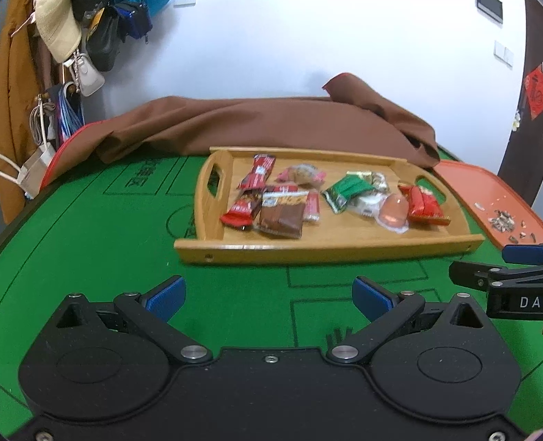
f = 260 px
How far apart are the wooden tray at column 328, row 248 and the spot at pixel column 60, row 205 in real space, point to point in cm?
39.5
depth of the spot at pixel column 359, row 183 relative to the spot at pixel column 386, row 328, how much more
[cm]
24.8
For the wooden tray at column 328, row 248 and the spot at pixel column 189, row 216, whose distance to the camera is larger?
spot at pixel column 189, row 216
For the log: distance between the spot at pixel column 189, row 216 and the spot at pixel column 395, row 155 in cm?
41.7
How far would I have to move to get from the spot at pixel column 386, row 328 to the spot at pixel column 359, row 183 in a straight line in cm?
27.3
